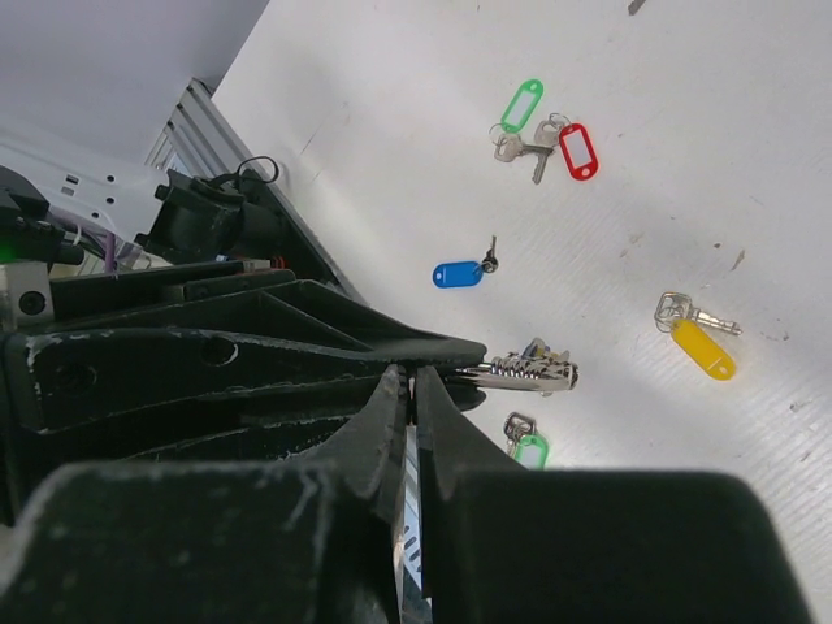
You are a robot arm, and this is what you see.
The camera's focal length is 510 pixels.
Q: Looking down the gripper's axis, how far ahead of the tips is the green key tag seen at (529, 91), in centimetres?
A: 33.7 centimetres
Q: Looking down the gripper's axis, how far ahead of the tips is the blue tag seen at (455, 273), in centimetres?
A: 22.9 centimetres
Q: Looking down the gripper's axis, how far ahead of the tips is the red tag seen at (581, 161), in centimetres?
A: 26.4 centimetres
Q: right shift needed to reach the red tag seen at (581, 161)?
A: yes
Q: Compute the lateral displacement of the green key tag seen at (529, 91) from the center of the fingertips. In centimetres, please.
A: right: 9.6 centimetres
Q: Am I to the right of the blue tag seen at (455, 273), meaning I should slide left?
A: no
